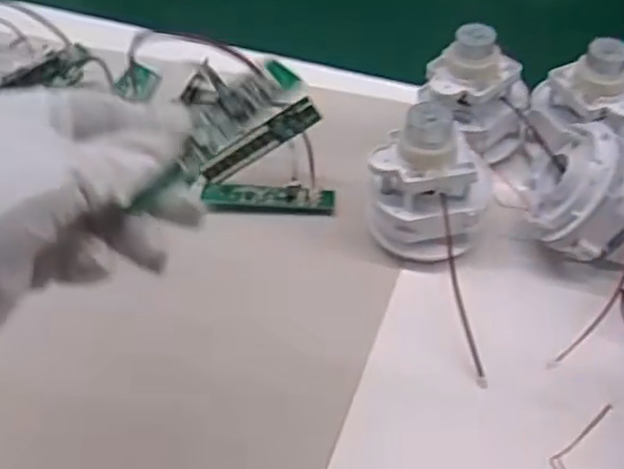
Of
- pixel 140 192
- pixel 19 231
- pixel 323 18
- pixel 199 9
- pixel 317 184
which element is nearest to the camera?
pixel 19 231

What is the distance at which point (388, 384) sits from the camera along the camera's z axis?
0.35 m

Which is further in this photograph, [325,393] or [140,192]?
[325,393]

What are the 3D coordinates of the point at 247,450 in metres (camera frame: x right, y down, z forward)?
(-0.031, 0.105, 0.348)

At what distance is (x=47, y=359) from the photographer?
0.33 meters

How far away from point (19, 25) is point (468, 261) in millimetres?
378

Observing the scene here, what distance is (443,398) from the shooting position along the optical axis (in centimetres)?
35.7

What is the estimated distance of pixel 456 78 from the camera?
16.76 inches

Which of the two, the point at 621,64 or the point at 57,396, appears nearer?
the point at 57,396

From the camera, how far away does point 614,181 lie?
1.176 ft

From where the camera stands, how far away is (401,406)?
0.35m

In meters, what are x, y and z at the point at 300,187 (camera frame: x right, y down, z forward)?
(-0.007, -0.029, 0.442)

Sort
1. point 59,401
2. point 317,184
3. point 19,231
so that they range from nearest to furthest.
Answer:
point 19,231 → point 59,401 → point 317,184

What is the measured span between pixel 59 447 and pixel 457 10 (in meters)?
1.98

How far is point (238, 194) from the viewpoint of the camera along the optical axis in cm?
44.3

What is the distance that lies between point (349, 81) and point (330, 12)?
1338 millimetres

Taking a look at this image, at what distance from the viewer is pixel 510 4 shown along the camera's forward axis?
2.01 metres

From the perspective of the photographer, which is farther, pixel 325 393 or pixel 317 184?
pixel 317 184

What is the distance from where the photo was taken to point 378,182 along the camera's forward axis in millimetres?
400

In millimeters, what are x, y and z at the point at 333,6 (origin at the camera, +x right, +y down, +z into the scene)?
(53, -564, 1740)

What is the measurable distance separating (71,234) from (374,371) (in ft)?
0.58

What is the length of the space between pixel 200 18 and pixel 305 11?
0.28 meters

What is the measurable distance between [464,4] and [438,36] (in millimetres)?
170
